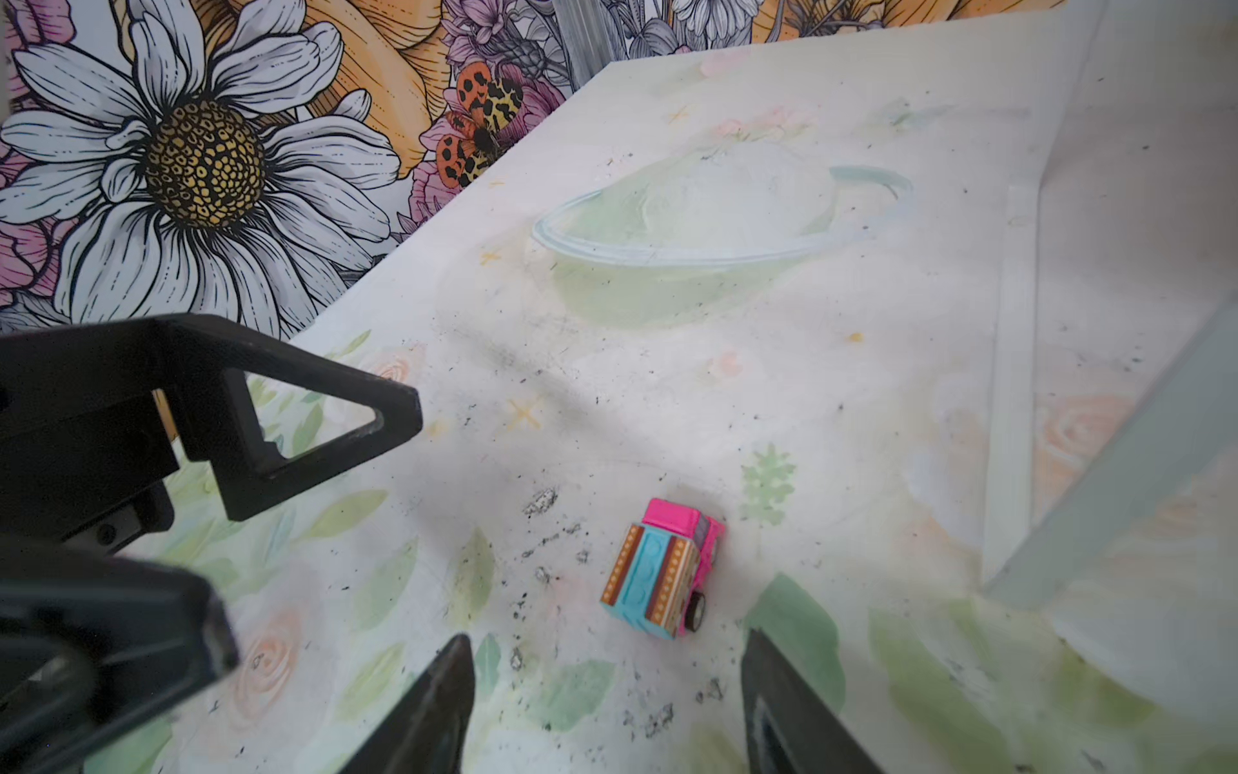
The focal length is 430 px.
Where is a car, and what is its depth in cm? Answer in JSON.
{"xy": [668, 552], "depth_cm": 14.6}
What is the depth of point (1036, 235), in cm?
20.2
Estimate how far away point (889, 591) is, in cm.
14.6
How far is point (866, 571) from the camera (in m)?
0.151
